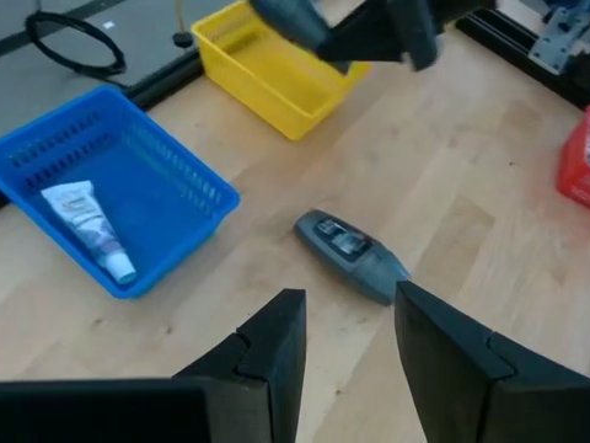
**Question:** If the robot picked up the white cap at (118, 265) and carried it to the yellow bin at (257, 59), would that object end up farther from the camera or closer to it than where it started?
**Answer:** farther

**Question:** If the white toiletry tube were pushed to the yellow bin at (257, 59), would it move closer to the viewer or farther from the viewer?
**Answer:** farther

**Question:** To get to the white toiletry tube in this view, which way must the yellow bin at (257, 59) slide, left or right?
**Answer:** left

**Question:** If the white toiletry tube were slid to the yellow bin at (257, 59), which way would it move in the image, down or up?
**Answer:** up

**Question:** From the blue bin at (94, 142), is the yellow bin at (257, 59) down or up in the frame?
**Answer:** up

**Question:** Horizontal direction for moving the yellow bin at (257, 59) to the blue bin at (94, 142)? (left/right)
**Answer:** left

